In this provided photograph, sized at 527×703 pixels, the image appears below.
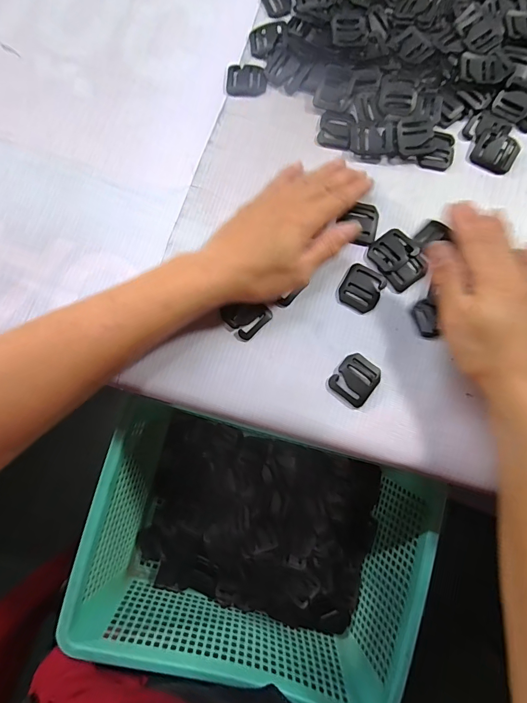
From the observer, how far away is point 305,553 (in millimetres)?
404

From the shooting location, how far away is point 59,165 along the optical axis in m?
0.318

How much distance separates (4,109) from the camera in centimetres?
32.8

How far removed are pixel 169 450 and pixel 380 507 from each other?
242 millimetres

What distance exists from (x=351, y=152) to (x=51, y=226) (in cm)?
25.8

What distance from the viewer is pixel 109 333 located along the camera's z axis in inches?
9.20

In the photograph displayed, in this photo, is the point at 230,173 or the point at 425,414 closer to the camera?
the point at 425,414

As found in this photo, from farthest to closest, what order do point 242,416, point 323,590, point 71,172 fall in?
point 323,590
point 71,172
point 242,416

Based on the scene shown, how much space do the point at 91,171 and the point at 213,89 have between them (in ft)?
0.425

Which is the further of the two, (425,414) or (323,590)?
(323,590)

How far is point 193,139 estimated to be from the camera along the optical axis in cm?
32.9

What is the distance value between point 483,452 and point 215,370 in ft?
0.661

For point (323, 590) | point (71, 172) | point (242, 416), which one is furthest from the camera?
point (323, 590)

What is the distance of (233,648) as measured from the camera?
0.355m

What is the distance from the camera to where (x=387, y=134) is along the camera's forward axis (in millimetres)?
323

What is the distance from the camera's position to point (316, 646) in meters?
0.393

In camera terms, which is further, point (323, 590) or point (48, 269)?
point (323, 590)

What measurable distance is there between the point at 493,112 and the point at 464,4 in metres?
0.103

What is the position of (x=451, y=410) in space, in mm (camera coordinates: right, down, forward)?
(139, 43, 284)

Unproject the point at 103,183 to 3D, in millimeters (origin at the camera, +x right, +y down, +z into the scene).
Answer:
(-133, -139, 316)

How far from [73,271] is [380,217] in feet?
0.833

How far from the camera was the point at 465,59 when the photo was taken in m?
0.325

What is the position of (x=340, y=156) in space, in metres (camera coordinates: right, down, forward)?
(0.066, -0.167, 0.327)
